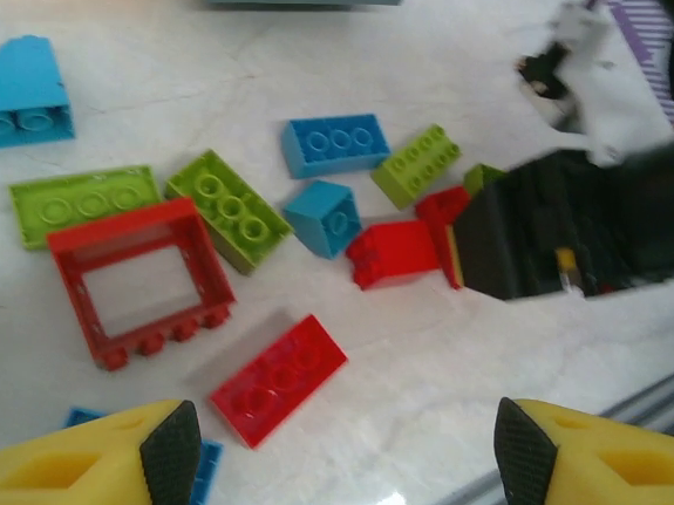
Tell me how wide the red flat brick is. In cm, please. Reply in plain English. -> About 3.0 centimetres, judging by the image.
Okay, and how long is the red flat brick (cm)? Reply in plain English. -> 6.4 centimetres.
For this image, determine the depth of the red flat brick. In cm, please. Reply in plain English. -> Around 22.1 centimetres.
